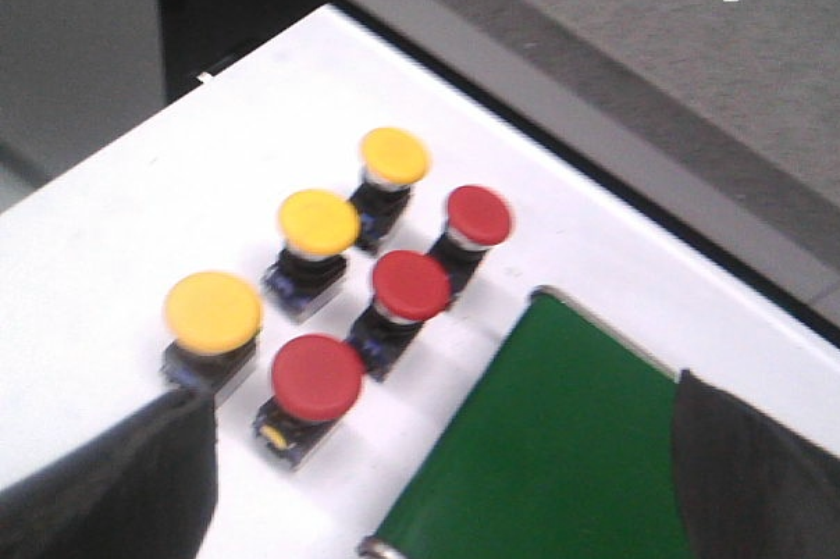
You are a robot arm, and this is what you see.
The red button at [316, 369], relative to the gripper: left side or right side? Left
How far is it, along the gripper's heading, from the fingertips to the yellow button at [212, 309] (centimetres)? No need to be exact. About 16 centimetres
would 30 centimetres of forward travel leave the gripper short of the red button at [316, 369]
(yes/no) No
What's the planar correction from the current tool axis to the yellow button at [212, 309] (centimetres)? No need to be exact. Left: 9 centimetres; down: 4 centimetres
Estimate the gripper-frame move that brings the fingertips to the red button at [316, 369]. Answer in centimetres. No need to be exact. Left: 5 centimetres; down: 6 centimetres; forward: 16 centimetres
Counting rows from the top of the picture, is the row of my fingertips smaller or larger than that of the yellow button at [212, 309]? Larger
